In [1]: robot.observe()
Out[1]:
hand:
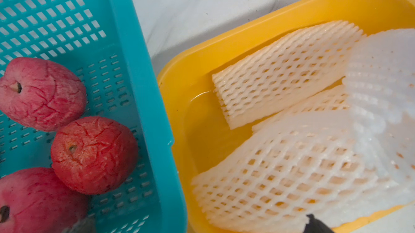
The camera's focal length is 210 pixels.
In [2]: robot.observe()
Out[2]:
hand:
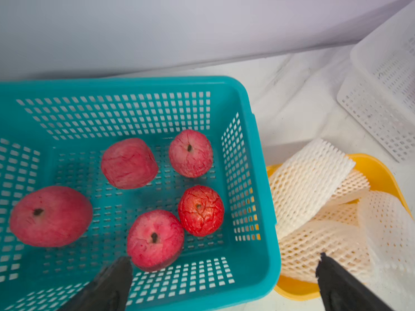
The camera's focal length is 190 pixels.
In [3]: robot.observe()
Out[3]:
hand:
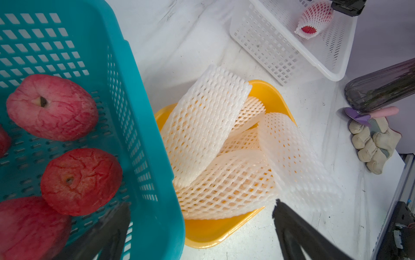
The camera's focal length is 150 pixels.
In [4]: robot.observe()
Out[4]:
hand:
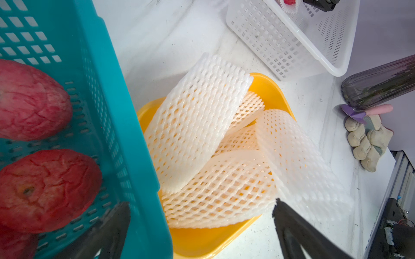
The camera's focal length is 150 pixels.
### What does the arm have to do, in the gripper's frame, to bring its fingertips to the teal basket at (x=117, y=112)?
Left by 64 millimeters; up by 49 millimeters; forward by 39 millimeters.

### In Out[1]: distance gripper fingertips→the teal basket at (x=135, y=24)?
131 millimeters.

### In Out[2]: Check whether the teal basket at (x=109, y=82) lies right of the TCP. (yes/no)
No.

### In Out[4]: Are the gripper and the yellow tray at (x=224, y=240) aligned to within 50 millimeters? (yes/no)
No.

